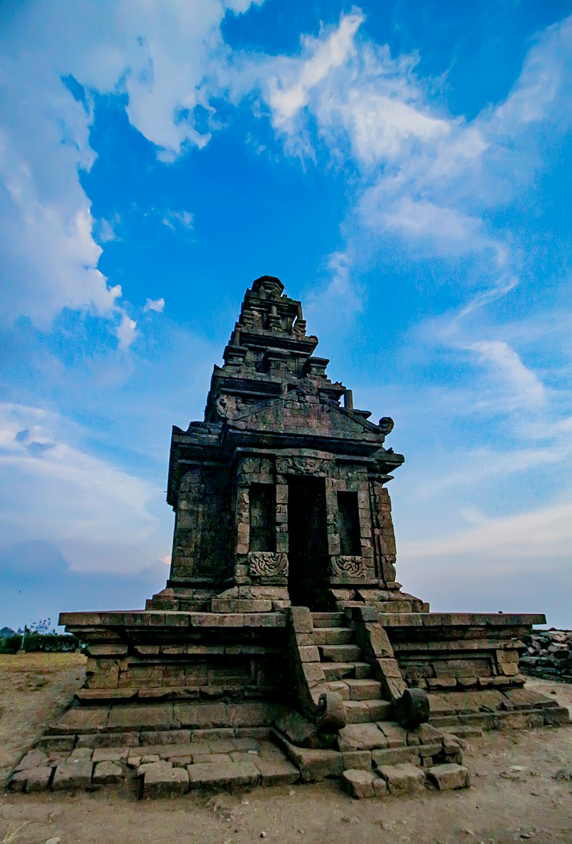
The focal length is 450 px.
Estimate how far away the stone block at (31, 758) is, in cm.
557.0
